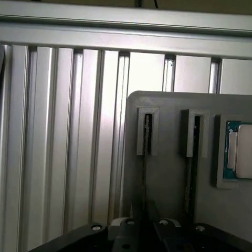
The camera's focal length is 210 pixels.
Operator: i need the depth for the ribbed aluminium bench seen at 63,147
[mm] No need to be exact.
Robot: approximately 180 mm
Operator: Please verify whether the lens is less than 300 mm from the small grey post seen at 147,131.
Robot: yes
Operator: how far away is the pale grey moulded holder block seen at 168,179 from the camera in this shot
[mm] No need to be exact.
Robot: approximately 174 mm
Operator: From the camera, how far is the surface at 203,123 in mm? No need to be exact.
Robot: approximately 151 mm
